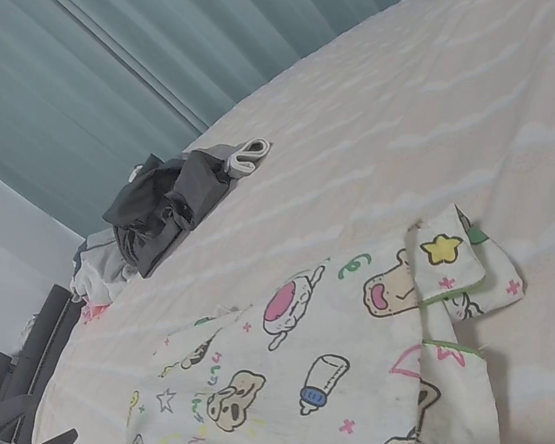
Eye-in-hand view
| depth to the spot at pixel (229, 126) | 113.4 cm |
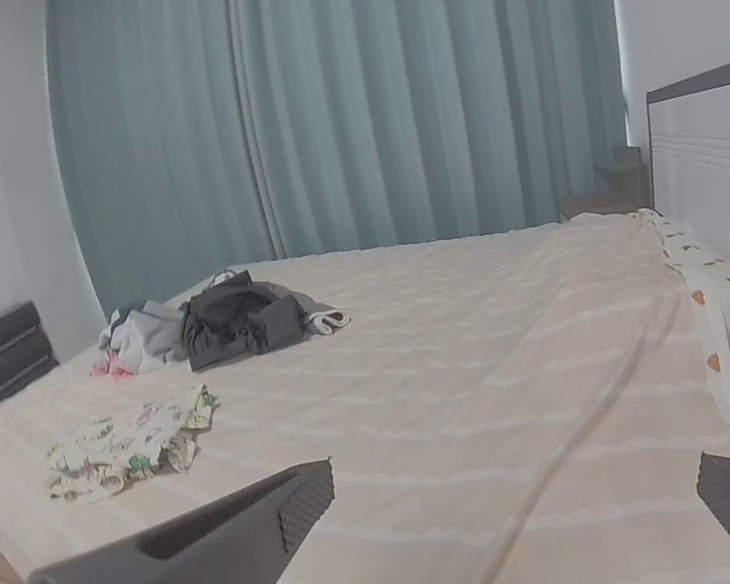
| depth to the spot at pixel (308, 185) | 192.4 cm |
